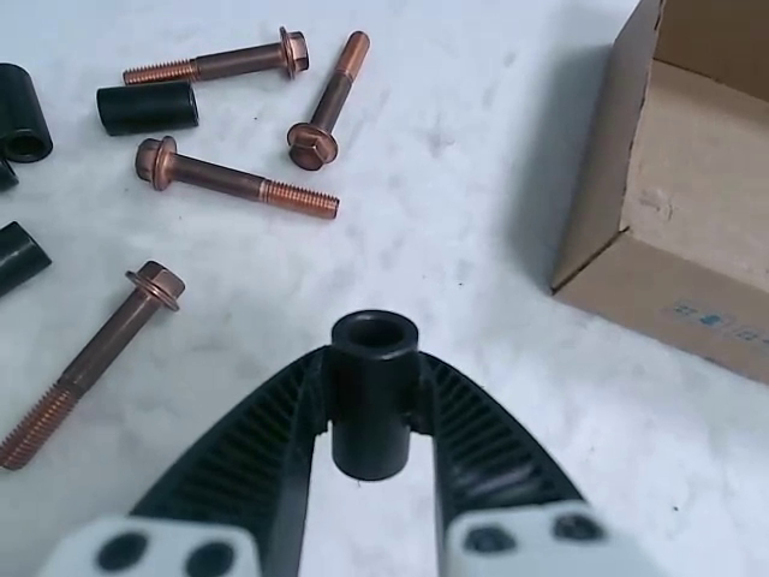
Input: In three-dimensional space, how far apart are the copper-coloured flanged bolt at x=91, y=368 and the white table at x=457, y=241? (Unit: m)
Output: approx 0.13 m
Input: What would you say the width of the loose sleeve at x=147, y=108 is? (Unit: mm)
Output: Looks like 17 mm.
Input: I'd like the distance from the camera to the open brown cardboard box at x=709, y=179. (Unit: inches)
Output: Approximately 9 in.
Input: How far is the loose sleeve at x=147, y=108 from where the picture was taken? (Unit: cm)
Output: Somewhere near 20 cm.
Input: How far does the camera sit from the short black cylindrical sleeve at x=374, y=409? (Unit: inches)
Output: That's 5 in.
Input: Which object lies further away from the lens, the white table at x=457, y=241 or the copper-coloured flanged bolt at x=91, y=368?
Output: The white table lies farther out.
